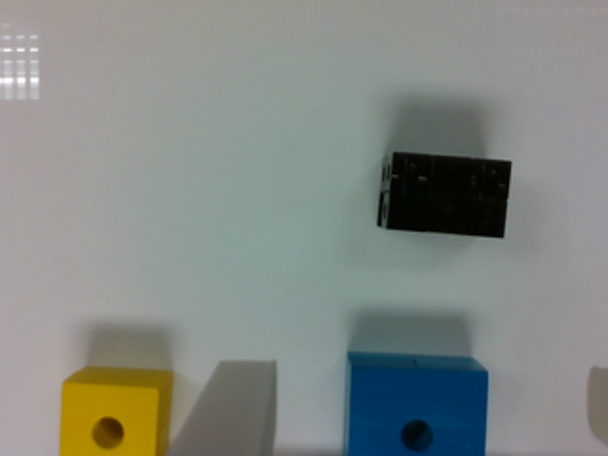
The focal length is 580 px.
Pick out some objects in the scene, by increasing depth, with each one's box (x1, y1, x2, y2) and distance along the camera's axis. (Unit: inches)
- black block: [378, 152, 511, 238]; 11.3 in
- blue block: [344, 352, 488, 456]; 11.7 in
- yellow block: [61, 367, 173, 456]; 11.8 in

